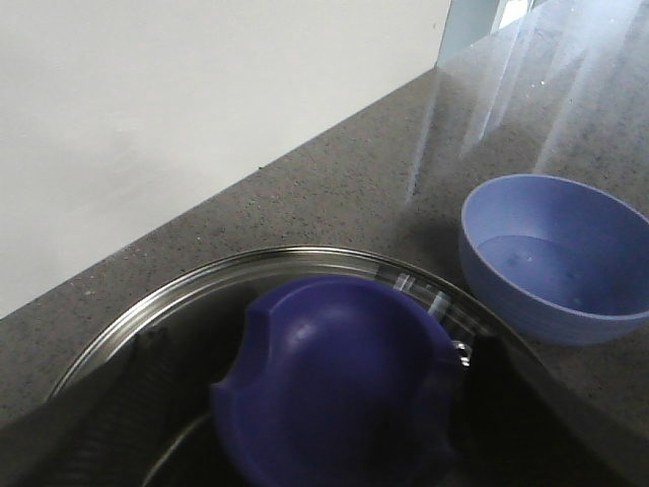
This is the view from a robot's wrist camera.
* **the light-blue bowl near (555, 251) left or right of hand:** right
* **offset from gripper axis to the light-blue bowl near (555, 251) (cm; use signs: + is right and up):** 19.8, -9.9
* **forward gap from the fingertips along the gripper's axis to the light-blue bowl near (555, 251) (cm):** 28.9
